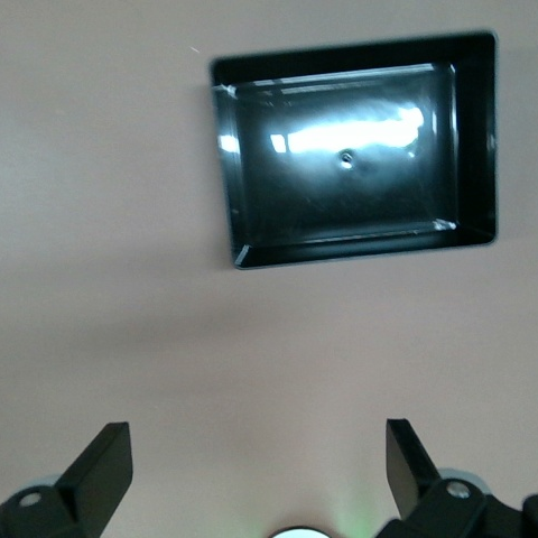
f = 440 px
width across the glossy black box ... 13.5 inches
depth of the glossy black box ... 23.2 inches
